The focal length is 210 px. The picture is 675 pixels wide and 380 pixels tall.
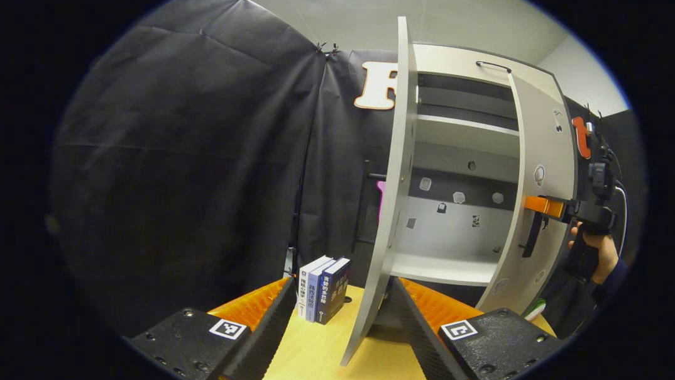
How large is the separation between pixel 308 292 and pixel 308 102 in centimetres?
81.4

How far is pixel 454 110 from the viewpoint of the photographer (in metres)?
0.62

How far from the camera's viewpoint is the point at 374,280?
225 millimetres

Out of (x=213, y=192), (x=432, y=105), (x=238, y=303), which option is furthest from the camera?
(x=432, y=105)

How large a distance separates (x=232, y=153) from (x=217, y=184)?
0.357 ft

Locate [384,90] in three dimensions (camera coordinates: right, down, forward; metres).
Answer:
(0.198, -0.481, 0.746)

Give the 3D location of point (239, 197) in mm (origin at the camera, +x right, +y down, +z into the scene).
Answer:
(-299, 24, 564)

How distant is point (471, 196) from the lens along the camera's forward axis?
61.2cm

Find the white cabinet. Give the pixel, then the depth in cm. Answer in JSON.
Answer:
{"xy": [466, 126], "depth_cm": 42.5}

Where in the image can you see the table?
(321, 367)

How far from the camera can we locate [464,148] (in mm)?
619

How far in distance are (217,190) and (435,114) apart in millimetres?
800

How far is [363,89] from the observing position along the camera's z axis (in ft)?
2.58

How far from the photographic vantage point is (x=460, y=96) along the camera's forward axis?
0.51 m

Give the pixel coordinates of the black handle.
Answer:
(533, 237)

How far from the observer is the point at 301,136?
0.76 meters

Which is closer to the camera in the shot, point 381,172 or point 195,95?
point 195,95

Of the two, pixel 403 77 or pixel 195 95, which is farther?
pixel 195 95

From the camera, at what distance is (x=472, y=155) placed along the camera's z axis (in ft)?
1.99

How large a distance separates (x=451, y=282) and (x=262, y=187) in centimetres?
65.6
